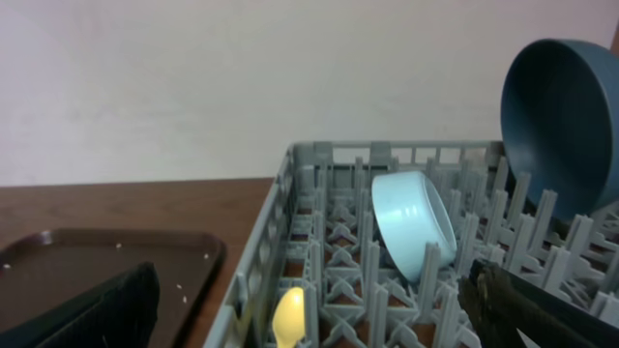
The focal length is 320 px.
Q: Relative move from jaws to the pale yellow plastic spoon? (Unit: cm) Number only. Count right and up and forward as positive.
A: [-1.6, -15.9, 12.4]
